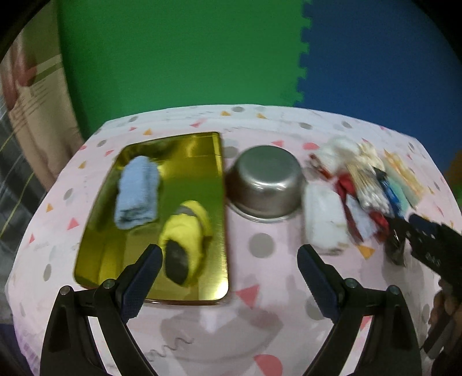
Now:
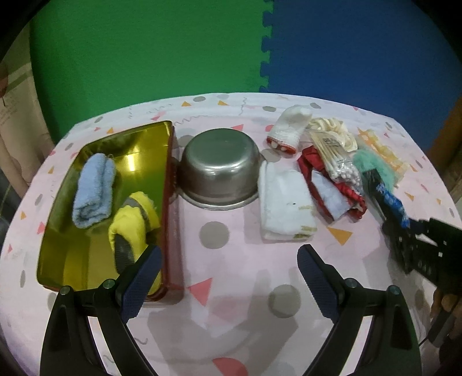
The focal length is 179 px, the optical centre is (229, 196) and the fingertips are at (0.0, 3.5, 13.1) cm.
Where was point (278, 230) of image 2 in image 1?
[318, 244]
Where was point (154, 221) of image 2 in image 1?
[209, 230]
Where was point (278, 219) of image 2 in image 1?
[319, 234]
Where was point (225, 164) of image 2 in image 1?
[275, 181]
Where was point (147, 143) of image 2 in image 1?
[192, 151]
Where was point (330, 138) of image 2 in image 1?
[364, 168]
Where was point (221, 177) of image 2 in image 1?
[269, 193]
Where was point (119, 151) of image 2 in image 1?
[159, 155]
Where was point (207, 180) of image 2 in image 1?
[257, 194]
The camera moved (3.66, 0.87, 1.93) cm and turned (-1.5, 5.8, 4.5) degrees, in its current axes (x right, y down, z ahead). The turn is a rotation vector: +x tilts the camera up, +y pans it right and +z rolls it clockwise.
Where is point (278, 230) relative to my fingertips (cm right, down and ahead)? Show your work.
Match in image 1: (318, 244)
Lens distortion: too large to triangulate
Estimated depth ≈ 15.3 cm
Right of the camera = (x - centre x) × depth / focal length = (278 - 229) × 15.3 / 179 = 4.2 cm
Down from the camera = (y - centre y) × depth / focal length = (230 - 196) × 15.3 / 179 = 2.9 cm
From the fingertips = (right, down, depth) - fingertips = (4.2, 2.9, 15.3) - (0.0, 3.5, 13.1) = (4.2, -0.6, 2.2) cm
Between the fingers? no
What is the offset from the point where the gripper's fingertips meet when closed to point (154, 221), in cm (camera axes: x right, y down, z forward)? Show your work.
Match in image 1: (209, 230)
Lens distortion: too large to triangulate
Estimated depth ≈ 17.2 cm
Right of the camera ≈ -7.8 cm
Down from the camera ≈ 2.6 cm
From the fingertips = (right, down, depth) - fingertips = (-7.8, 2.6, 17.2) - (0.0, 3.5, 13.1) = (-7.8, -0.9, 4.1) cm
Between the fingers? no
